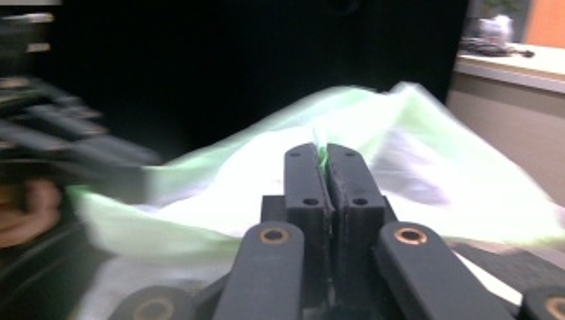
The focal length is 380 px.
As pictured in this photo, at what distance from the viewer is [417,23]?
1.400 meters

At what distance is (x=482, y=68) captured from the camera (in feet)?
5.140

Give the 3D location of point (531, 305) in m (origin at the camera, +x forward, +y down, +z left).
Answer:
(0.055, 0.021, -0.036)

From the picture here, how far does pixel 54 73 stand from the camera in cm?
109.7

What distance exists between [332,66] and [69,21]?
3.450 feet

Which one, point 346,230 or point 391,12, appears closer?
point 346,230

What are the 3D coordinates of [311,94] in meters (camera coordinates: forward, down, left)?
(1.691, -0.297, -0.134)

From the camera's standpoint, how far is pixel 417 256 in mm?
67

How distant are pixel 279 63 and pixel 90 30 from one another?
27.77 inches

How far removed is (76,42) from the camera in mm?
1099

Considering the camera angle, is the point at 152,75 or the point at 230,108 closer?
the point at 152,75

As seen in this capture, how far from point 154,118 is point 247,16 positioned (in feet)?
1.670

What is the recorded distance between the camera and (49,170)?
18.0cm

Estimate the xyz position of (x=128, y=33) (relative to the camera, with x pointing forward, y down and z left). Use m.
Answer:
(1.172, -0.397, 0.483)

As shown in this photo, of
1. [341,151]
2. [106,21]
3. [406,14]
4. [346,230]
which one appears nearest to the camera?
[346,230]

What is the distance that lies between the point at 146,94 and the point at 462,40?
1113mm

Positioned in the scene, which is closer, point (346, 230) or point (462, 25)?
point (346, 230)

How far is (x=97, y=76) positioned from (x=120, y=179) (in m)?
1.143

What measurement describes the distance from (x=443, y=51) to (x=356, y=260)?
1.452 m

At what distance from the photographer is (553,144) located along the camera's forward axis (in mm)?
1405

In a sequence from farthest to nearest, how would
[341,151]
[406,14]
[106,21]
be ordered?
[406,14]
[106,21]
[341,151]

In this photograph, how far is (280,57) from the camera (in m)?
1.536

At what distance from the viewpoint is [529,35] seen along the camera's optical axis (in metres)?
4.207
